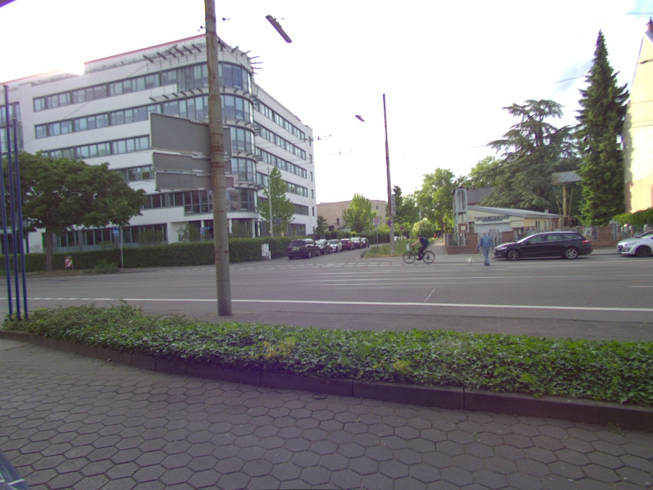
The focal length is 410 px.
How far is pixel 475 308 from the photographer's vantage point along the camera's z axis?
31.2 feet

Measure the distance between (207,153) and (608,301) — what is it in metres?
9.72

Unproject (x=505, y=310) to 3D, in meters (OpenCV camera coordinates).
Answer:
(3.91, 1.39, 9.16)

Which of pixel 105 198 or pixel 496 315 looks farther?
pixel 105 198

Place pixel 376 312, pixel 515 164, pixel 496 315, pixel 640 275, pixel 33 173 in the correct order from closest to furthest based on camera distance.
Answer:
pixel 496 315, pixel 376 312, pixel 640 275, pixel 33 173, pixel 515 164

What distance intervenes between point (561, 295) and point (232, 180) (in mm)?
8647

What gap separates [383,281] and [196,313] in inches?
300

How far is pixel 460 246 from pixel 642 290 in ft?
62.2

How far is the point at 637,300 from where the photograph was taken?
9421 mm

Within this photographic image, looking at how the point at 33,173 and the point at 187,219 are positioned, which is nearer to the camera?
the point at 33,173

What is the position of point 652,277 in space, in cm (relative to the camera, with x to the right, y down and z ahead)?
(971, 95, 1268)

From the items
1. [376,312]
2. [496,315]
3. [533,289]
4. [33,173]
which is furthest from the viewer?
[33,173]

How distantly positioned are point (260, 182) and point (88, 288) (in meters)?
34.6

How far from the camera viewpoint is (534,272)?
51.9 feet

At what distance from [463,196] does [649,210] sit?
1358 centimetres

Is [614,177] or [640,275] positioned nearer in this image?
[640,275]

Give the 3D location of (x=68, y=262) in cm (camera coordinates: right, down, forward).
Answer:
(-2038, 137, 3109)

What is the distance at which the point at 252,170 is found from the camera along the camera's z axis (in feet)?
141

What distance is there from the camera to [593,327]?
6.93 m

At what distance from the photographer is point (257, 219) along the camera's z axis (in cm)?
4371

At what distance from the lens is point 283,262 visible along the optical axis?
33087mm

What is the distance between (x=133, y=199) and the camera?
32.2m

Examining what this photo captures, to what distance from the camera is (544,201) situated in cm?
6421
